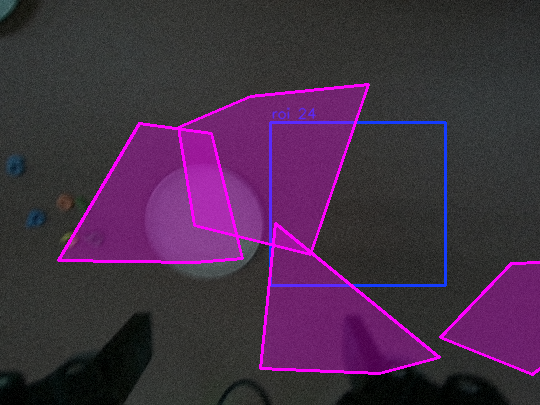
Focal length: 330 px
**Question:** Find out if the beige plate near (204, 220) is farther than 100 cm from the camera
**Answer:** no

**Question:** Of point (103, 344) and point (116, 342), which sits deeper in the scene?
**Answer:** point (103, 344)

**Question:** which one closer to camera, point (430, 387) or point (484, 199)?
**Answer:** point (430, 387)

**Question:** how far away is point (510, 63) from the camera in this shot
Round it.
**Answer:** 51 cm

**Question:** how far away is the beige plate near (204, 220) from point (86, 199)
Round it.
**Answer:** 21 cm

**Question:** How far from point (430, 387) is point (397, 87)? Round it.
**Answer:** 51 cm

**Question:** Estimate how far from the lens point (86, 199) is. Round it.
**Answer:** 57 cm

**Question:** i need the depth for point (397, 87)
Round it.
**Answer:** 52 cm

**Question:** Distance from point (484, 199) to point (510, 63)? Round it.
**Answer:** 22 cm

